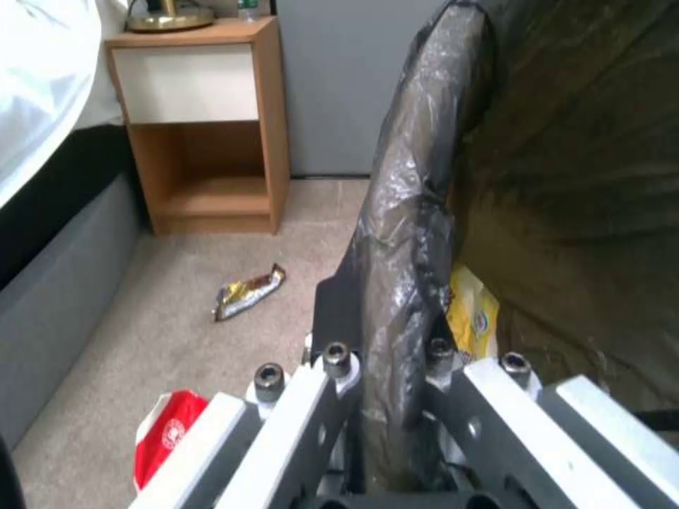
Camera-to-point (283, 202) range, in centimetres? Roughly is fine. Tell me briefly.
117 cm or so.

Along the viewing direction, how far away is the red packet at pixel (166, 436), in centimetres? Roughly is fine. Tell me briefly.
57 cm, roughly.

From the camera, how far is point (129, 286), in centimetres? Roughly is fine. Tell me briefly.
Close to 91 cm.

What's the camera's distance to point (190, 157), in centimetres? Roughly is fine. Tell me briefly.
The depth is 127 cm.

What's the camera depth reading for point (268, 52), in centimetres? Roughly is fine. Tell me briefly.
Roughly 96 cm.

